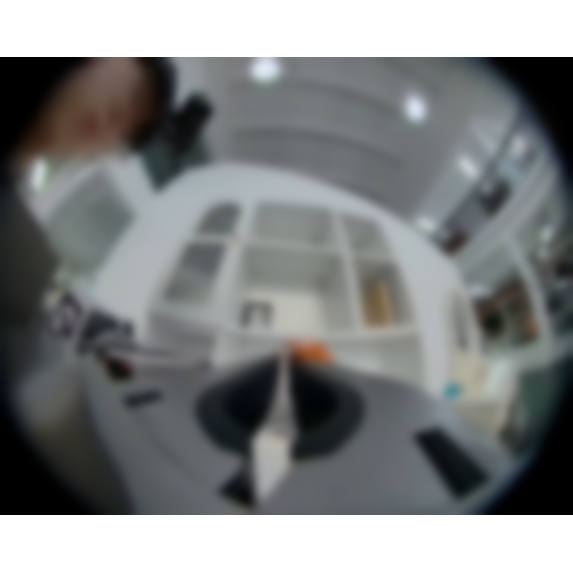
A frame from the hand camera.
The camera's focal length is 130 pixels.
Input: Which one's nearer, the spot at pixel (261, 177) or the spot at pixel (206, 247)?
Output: spot at pixel (206, 247)
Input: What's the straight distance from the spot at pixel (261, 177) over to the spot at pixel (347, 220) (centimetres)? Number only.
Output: 126.1
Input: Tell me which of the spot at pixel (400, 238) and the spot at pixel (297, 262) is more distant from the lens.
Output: spot at pixel (400, 238)
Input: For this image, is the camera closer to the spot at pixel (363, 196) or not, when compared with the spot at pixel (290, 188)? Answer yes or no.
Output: No
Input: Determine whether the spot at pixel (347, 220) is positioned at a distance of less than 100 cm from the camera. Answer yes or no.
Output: Yes
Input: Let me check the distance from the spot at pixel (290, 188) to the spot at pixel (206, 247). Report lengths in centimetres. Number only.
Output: 116.6
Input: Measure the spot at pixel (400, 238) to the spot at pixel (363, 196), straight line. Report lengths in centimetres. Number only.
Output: 333.0
